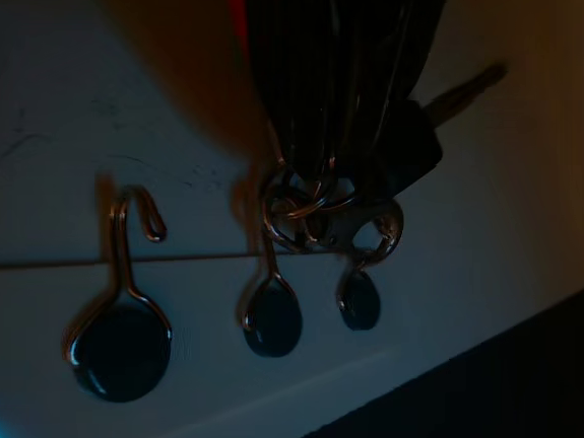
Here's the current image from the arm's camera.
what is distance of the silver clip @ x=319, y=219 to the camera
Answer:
I'd say 0.116 m.
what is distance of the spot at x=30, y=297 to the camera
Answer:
I'd say 0.073 m.
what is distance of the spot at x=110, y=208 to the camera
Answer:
I'd say 0.084 m.
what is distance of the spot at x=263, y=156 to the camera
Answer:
I'd say 0.111 m.
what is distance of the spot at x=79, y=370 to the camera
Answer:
I'd say 0.077 m.
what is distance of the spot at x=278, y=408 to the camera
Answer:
I'd say 0.104 m.
